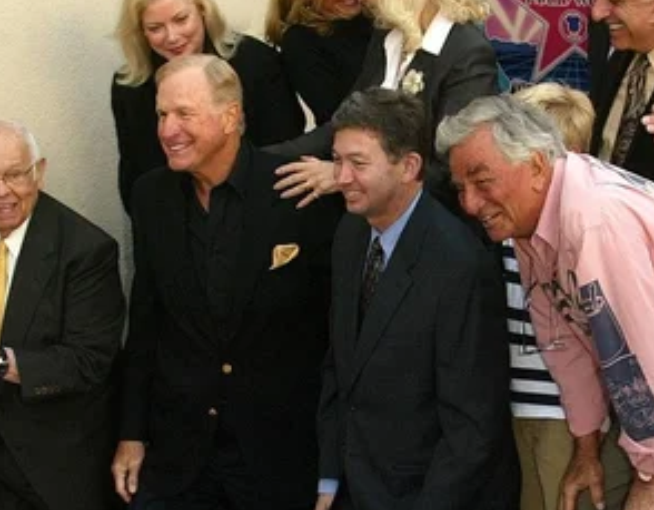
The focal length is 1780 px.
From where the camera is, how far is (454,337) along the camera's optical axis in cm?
406

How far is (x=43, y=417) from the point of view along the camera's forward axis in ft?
16.1

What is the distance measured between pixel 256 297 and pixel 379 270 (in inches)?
20.7

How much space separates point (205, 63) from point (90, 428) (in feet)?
3.60

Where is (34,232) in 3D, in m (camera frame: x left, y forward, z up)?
(0.80, 4.91, 0.06)

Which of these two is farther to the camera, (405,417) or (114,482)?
(114,482)

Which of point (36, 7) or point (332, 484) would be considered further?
point (36, 7)

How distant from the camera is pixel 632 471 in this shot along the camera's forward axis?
12.2ft

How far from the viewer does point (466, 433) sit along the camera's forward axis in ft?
13.3

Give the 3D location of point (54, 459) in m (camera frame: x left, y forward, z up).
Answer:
(0.74, 4.90, -0.56)

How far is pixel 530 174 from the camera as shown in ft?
11.5

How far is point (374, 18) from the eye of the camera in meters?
4.52

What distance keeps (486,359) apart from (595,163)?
2.17ft

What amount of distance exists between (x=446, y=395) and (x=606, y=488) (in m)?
0.49

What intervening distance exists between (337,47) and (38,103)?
3.16 ft

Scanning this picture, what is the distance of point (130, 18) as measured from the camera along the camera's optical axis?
500cm

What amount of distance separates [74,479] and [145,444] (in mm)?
216

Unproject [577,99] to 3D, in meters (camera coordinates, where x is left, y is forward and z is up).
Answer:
(-0.58, 4.13, 0.36)

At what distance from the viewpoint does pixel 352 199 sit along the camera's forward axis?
4.13 meters

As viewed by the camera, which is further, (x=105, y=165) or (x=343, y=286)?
(x=105, y=165)

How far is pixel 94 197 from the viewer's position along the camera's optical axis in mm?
5559
